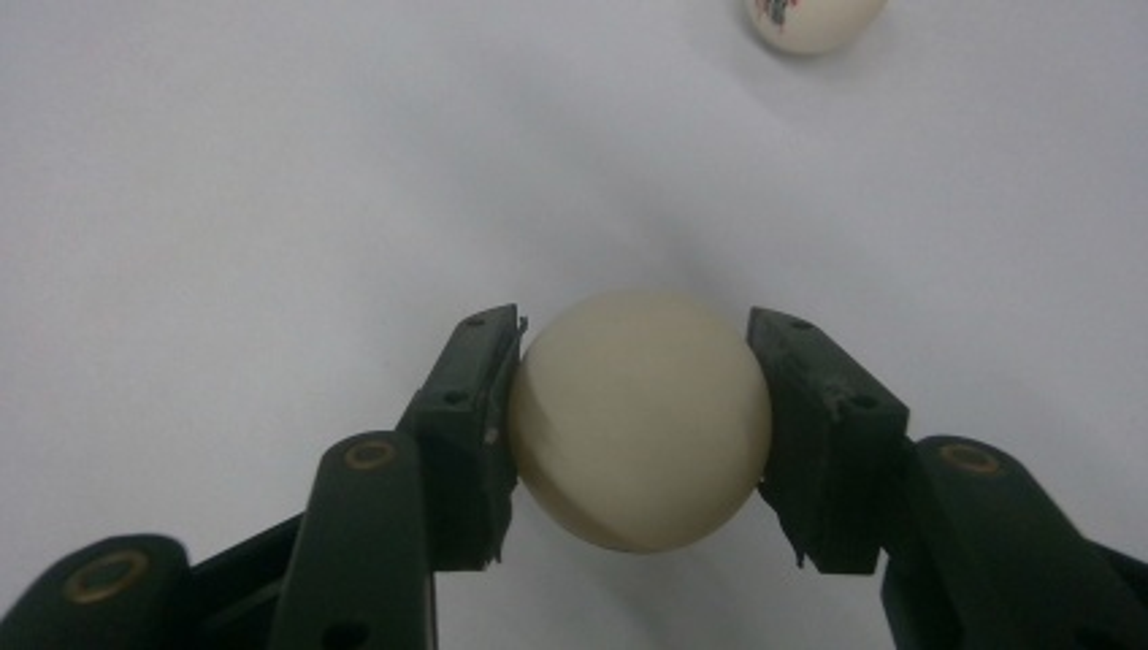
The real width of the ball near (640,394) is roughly 1.4 in.
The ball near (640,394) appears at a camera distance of 3.0 in.
